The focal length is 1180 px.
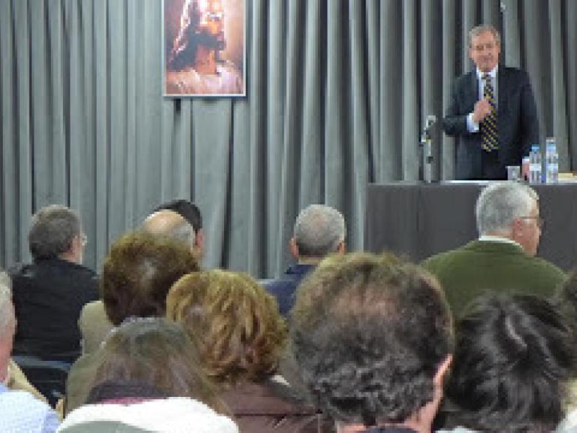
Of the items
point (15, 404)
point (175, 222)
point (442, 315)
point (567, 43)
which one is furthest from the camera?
point (567, 43)

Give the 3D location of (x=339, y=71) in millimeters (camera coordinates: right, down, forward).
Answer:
(362, -1036, 8401)

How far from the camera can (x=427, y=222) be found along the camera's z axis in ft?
19.4

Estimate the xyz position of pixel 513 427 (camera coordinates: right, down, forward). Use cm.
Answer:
(35, 33, 185)

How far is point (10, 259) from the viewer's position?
30.8ft

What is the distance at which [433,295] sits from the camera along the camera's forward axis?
1.65 m

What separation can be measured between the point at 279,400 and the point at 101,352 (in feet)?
1.90

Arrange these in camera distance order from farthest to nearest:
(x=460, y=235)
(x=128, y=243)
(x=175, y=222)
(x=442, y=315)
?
(x=460, y=235) → (x=175, y=222) → (x=128, y=243) → (x=442, y=315)

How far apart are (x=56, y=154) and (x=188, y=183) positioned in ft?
3.70

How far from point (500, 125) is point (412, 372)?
16.3 ft

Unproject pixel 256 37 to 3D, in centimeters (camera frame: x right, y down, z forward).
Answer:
(-23, -130, 858)

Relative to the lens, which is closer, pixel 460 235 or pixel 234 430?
pixel 234 430

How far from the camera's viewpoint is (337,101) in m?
8.40

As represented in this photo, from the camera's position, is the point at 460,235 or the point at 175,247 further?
the point at 460,235

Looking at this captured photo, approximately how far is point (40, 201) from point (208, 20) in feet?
6.56

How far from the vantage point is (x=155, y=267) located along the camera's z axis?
123 inches

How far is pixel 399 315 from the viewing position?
161cm

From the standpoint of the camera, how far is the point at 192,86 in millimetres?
8848

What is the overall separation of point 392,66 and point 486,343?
255 inches

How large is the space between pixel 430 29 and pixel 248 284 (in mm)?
5852

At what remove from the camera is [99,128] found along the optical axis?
9078 mm

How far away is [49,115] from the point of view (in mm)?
9239

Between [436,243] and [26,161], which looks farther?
[26,161]
